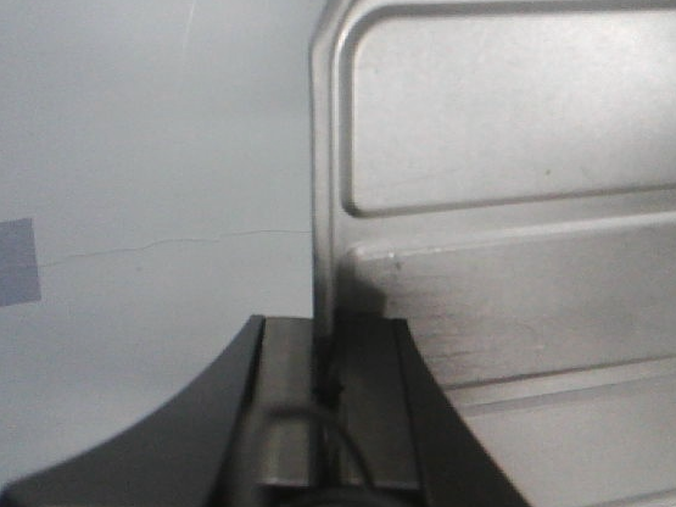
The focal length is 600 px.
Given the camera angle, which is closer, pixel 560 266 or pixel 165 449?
pixel 165 449

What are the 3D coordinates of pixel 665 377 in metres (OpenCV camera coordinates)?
(0.072, 0.027, 0.138)

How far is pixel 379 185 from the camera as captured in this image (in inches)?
4.62

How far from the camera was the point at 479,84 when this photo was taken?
11.8cm

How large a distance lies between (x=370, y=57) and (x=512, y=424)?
85 mm

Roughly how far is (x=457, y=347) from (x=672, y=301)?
48 millimetres

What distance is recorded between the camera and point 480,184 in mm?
109

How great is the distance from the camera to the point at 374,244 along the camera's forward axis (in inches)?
4.38

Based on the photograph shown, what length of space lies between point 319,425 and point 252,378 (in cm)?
1.4

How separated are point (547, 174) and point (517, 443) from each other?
0.210 feet

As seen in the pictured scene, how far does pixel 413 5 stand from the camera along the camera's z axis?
10.9 centimetres

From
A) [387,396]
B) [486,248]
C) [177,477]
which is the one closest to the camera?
[177,477]

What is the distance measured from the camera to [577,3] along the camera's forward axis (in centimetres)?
11.8

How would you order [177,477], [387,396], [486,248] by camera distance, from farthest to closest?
1. [486,248]
2. [387,396]
3. [177,477]

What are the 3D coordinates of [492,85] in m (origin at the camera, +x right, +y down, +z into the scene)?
(0.029, -0.031, 0.112)

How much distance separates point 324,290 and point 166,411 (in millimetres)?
42

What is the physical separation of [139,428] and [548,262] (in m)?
0.08

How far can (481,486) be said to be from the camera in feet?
0.23

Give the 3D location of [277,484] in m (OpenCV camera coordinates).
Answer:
(-0.008, 0.029, 0.078)

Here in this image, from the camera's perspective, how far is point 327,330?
0.367 ft

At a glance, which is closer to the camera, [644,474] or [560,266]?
[560,266]

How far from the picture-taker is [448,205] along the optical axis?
109 millimetres

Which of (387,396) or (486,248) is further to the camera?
(486,248)
